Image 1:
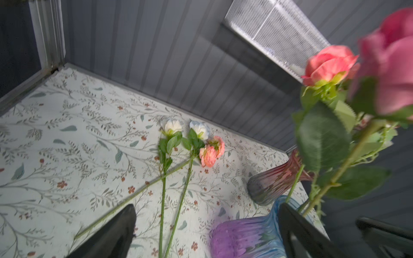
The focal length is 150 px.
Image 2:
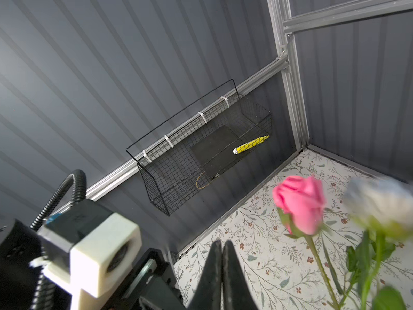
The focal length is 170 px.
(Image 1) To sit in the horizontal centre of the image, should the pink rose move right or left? left
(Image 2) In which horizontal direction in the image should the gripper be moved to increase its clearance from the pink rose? left
